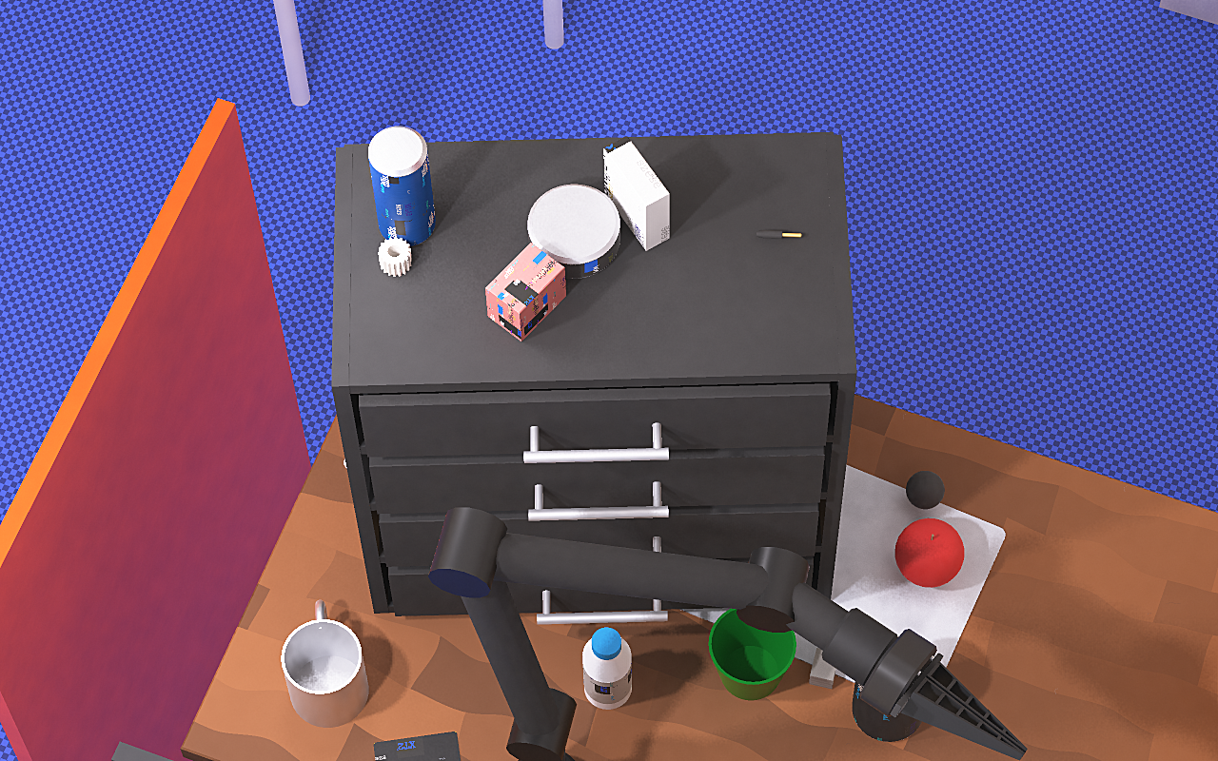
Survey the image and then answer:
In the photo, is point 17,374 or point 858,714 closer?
point 858,714

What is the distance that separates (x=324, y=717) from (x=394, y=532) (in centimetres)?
24.4

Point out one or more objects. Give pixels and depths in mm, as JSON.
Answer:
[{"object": "ball", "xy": [925, 490], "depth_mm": 3486}, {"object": "plug", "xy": [775, 234], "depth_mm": 3075}]

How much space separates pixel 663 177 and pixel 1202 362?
1.701 m

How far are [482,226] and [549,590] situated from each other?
47.5 centimetres

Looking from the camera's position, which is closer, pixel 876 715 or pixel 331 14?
pixel 876 715

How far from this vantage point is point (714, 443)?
10.202 feet

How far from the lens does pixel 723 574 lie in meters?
2.997

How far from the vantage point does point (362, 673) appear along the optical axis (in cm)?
336.7

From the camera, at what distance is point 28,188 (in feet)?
15.660

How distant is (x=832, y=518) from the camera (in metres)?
3.289

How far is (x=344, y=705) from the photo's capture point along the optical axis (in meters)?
3.377

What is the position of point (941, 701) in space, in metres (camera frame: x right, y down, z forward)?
(0.300, 0.290, 3.005)

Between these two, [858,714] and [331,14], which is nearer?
[858,714]

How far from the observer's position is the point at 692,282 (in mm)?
3060

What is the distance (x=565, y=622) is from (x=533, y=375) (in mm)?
445

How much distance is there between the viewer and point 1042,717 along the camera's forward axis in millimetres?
3410

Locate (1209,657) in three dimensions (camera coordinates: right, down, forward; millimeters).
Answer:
(620, 286, 3439)
